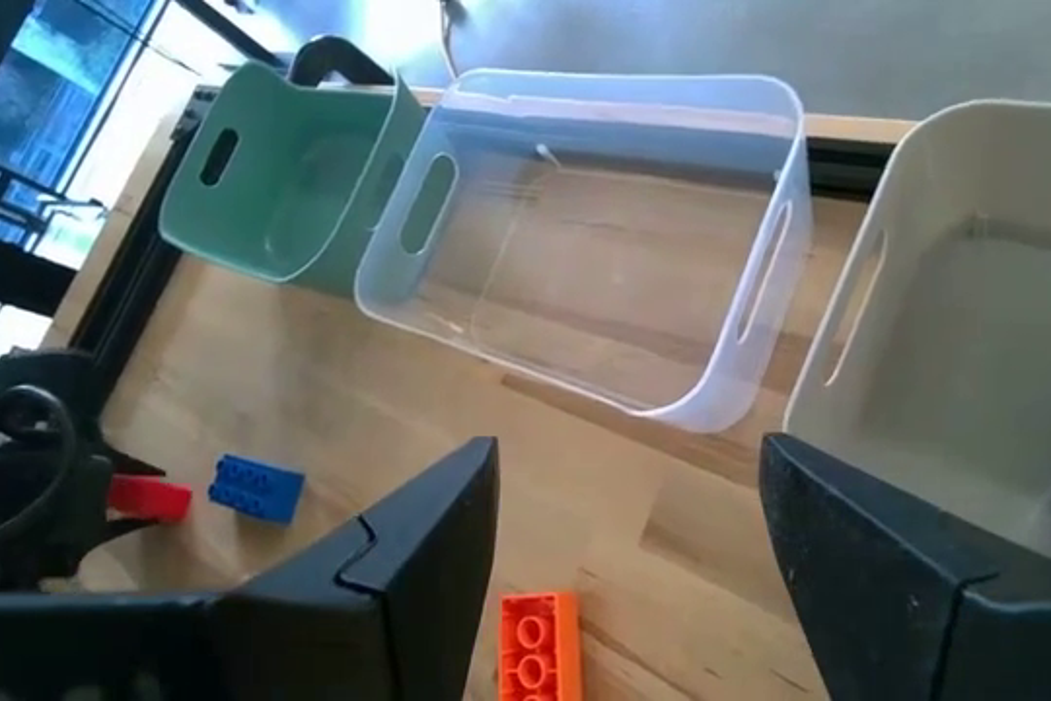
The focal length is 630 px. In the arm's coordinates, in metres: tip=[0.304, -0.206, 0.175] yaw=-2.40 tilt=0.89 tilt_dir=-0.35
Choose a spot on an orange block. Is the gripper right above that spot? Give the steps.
Orange block: pixel (540, 639)
Where the gripper would land: (829, 553)
Error right in the image ≈ -0.127 m
Error up in the image ≈ -0.034 m
Image right, in the arm's axes = (cos(yaw), sin(yaw)) = (cos(-2.40), sin(-2.40)) = (-0.737, -0.675)
Image up, in the arm's axes = (-sin(yaw), cos(yaw)) = (0.675, -0.737)
Move = error right × image right + error up × image up = -0.127 × (-0.737, -0.675) + (-0.034) × (0.675, -0.737) = (0.071, 0.111) m
Target = tip + move = (0.304, -0.206) + (0.071, 0.111) = (0.375, -0.095) m
Distance to move = √(0.071² + 0.111²) = 0.132 m
Lined up (within 0.02 m)? 0.132 ≥ 0.02, so no
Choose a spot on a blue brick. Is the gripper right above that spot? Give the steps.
Blue brick: pixel (255, 487)
Where the gripper would land: (829, 553)
Error right in the image ≈ -0.336 m
Error up in the image ≈ 0.053 m
Image right, in the arm's axes = (cos(yaw), sin(yaw)) = (cos(-2.40), sin(-2.40)) = (-0.737, -0.675)
Image up, in the arm's axes = (-sin(yaw), cos(yaw)) = (0.675, -0.737)
Move = error right × image right + error up × image up = -0.336 × (-0.737, -0.675) + 0.053 × (0.675, -0.737) = (0.283, 0.188) m
Target = tip + move = (0.304, -0.206) + (0.283, 0.188) = (0.587, -0.018) m
Distance to move = √(0.283² + 0.188²) = 0.340 m
Lined up (within 0.02 m)? 0.340 ≥ 0.02, so no
